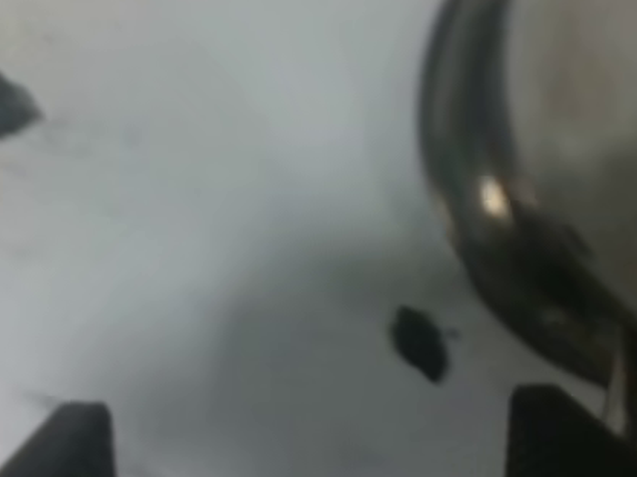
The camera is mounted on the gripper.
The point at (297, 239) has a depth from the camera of 15.8 centimeters.
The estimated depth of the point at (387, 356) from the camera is 15.9 centimeters.
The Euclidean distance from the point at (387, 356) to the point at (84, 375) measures 5.1 centimeters.
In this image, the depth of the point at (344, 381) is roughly 15.9 centimeters.
